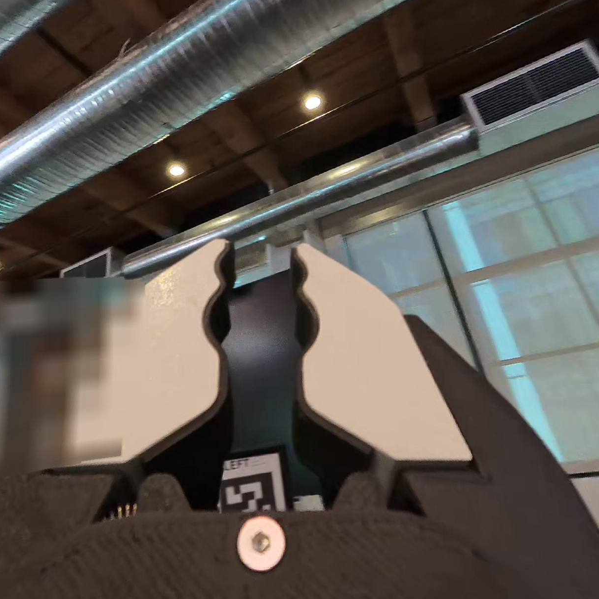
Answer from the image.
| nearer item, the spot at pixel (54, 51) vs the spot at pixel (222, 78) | The spot at pixel (222, 78). |
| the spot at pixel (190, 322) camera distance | 0.09 meters. |
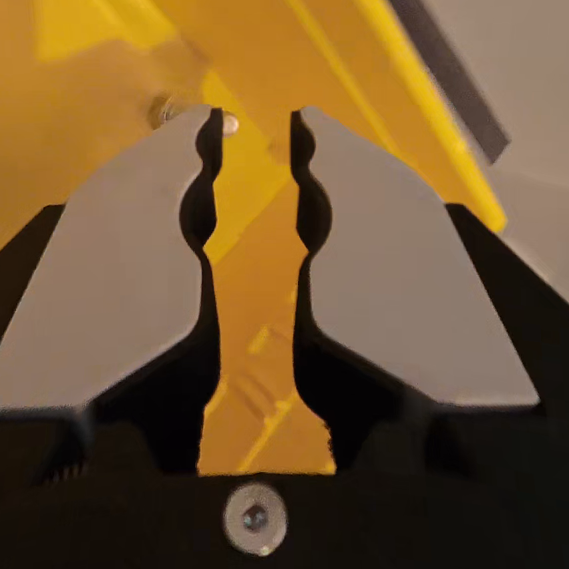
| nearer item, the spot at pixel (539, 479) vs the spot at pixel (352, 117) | The spot at pixel (539, 479). |
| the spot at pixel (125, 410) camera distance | 0.07 meters. |
